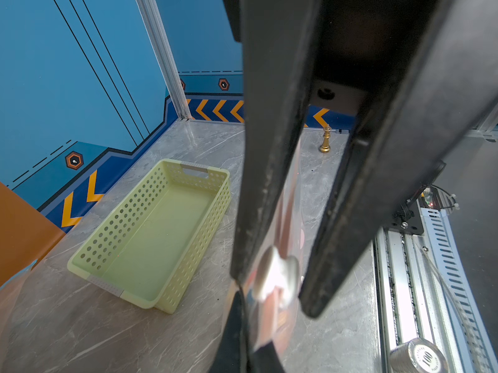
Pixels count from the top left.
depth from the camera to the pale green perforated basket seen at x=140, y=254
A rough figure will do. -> 47 centimeters
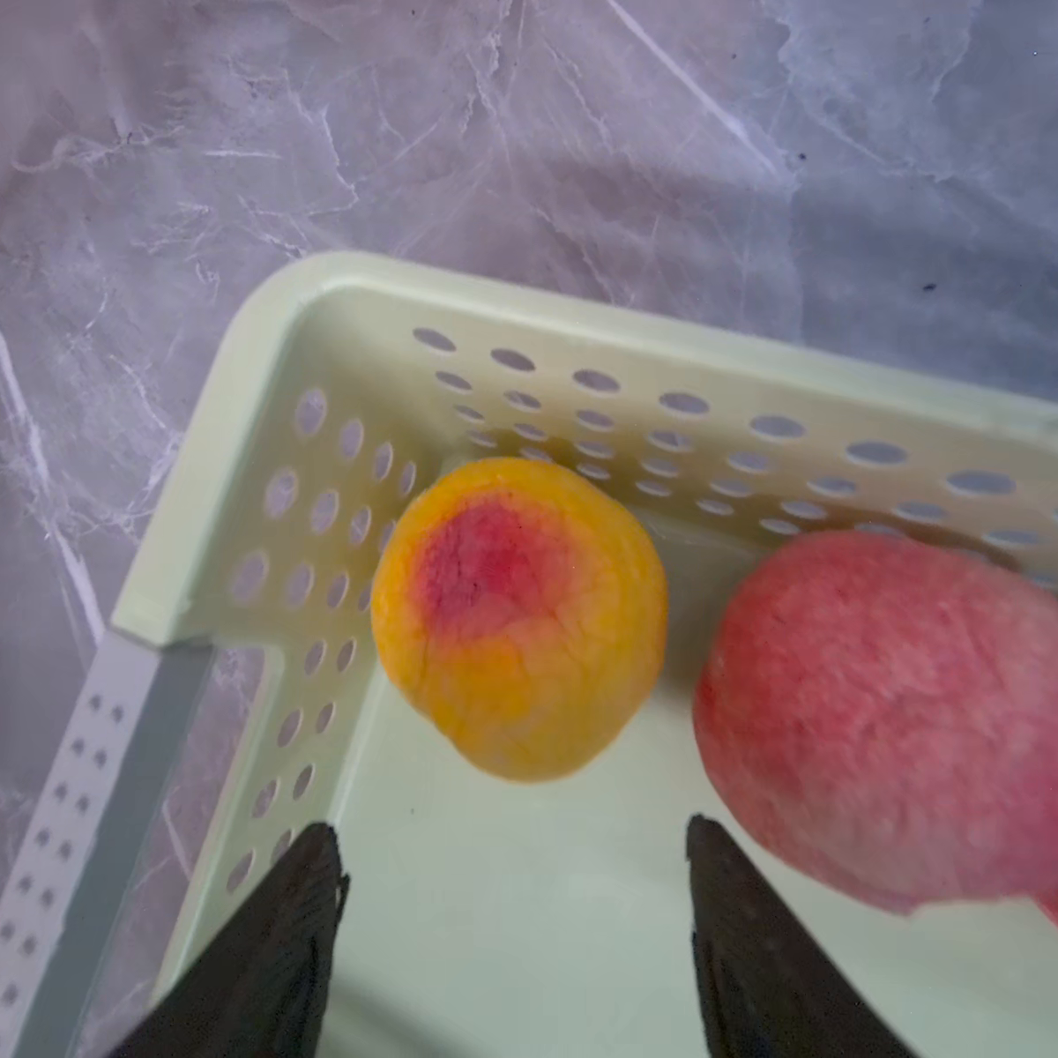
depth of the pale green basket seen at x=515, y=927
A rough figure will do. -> 15 centimeters
